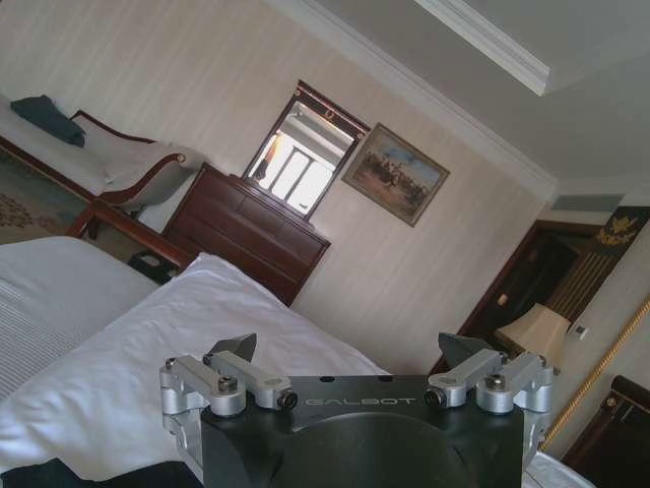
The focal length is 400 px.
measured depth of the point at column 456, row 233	368 centimeters.
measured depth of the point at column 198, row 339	97 centimeters.
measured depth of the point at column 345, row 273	365 centimeters.
